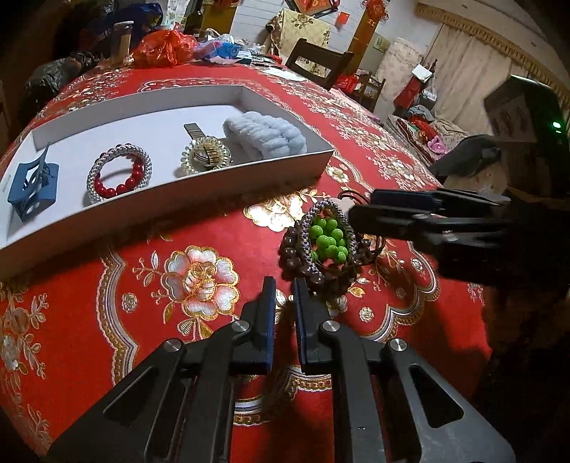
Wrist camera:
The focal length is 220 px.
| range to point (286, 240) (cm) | 15.3 |
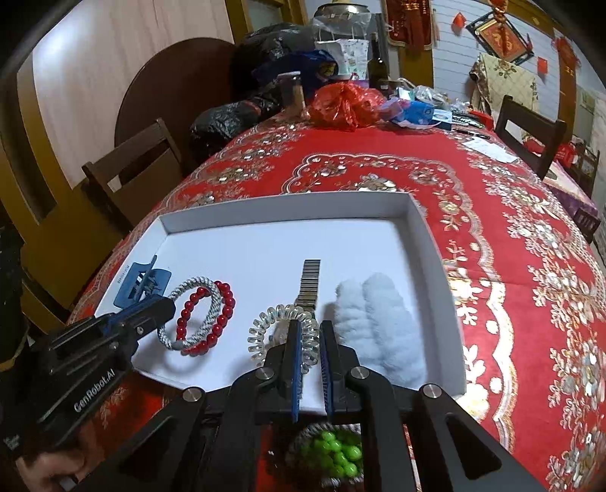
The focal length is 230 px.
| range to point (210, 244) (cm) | 27.3 |
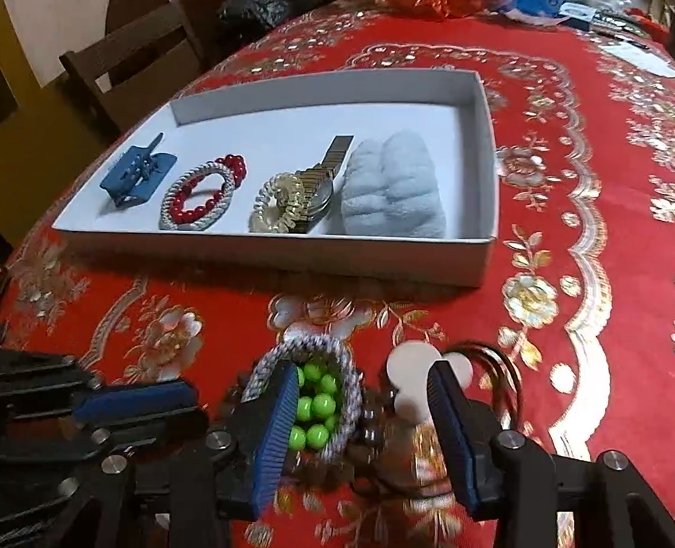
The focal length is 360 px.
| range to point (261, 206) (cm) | 22.1 |
